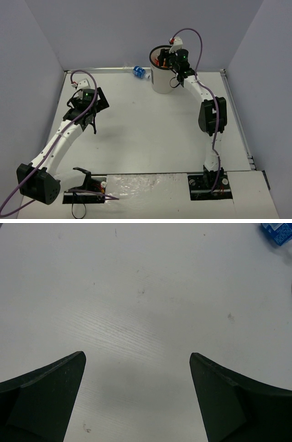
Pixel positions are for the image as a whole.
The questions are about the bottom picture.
<question>would 0.2 metres of forward travel leave the gripper short of the blue-label bottle @ <277, 232>
Write 1 for yes and 0 for no.</question>
<answer>1</answer>
<question>Tell me if the blue-label bottle @ <277, 232> is further right than the fingers. Write 1 for yes and 0 for no.</question>
<answer>1</answer>
